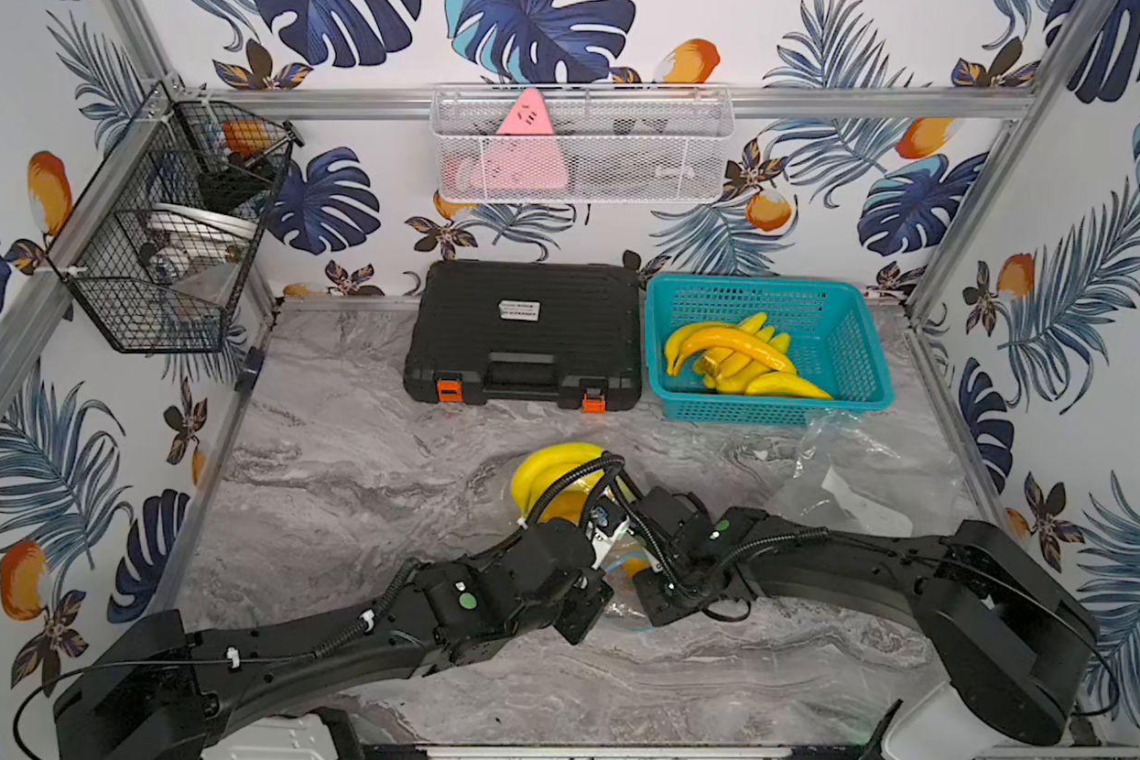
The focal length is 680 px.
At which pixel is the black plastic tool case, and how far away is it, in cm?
(481, 334), 110.2 cm
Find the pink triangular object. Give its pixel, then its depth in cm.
(522, 157), 88.5 cm
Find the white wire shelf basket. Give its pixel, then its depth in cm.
(652, 151), 96.0 cm
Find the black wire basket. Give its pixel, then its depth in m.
(197, 188), 0.949 m
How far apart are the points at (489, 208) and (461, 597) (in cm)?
72.3
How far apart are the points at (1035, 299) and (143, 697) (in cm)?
113.2
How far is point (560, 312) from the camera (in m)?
1.13
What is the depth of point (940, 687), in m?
0.55
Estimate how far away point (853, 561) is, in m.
0.54
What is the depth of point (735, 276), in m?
1.24
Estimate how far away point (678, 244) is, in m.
1.19
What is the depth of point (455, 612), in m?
0.57
